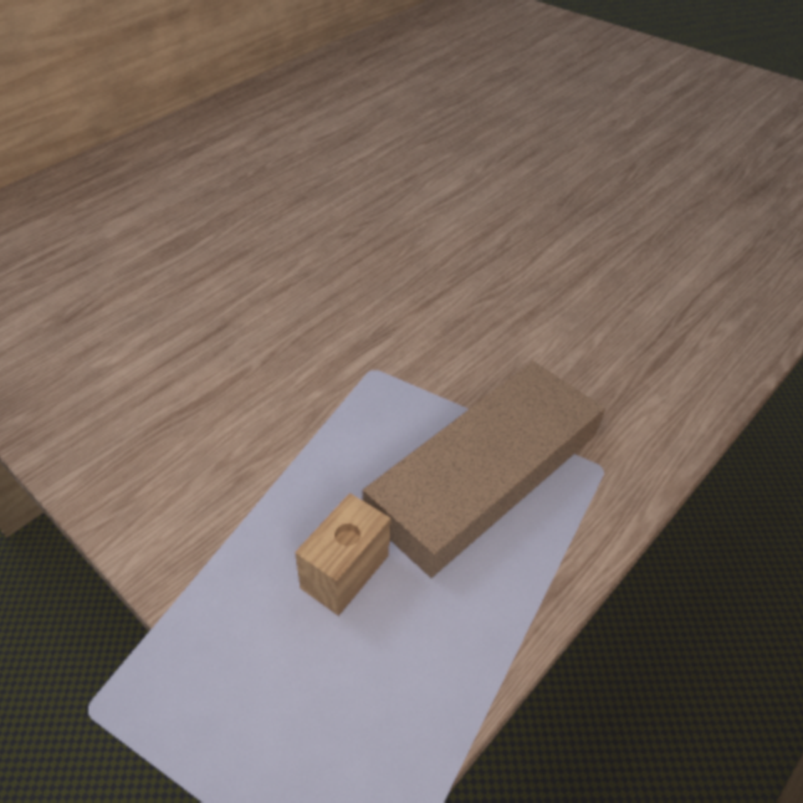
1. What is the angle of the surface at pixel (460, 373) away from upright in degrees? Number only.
90
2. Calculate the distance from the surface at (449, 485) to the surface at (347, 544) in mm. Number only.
119
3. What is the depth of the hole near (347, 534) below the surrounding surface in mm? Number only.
12
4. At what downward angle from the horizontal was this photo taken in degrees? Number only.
48
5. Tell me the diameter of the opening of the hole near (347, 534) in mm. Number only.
23
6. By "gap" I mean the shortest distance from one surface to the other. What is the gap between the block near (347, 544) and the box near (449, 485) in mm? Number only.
12
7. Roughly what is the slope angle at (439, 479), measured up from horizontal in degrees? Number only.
0
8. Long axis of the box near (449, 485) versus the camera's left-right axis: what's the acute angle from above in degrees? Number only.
44
